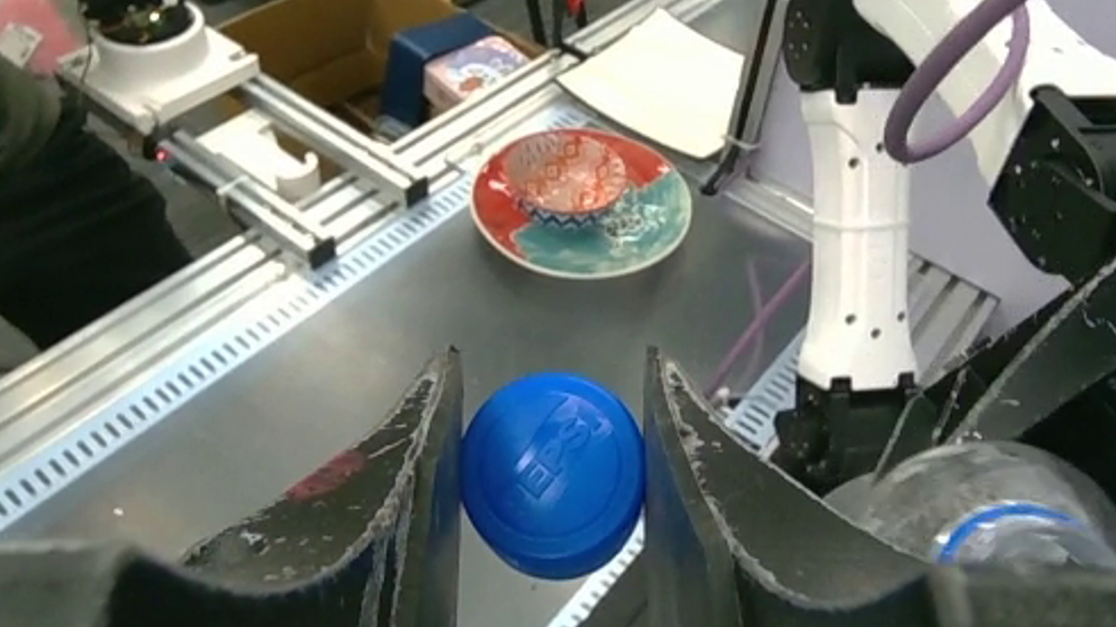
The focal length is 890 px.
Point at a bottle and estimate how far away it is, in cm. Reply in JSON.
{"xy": [1008, 505], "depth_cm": 18.6}
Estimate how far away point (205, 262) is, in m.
0.827
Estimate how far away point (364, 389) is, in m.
0.736
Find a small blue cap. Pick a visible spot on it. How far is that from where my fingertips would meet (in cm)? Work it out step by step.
Where the fingertips would meet: at (563, 373), depth ~ 14.9 cm
Small blue cap: at (553, 437), depth ~ 10.5 cm
Ahead = object depth - fingertip depth = 10.5 - 14.9 = -4.4 cm
Right of the fingertips ~ 0.0 cm
Down from the fingertips ~ 0.2 cm
Distance = sqrt(ahead**2 + right**2 + down**2) = sqrt((-4.4)**2 + 0.0**2 + 0.2**2) = 4.4 cm
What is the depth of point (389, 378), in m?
0.748
